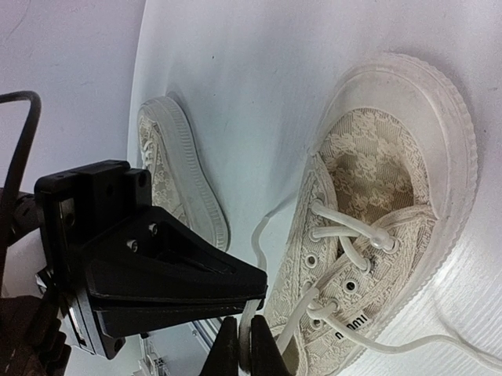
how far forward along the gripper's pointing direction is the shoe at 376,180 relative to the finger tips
Roughly 6.0 cm
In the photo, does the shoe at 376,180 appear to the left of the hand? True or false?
False
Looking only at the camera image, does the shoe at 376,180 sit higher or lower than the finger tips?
Higher
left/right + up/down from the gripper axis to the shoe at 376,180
6.8 cm right, 3.2 cm up
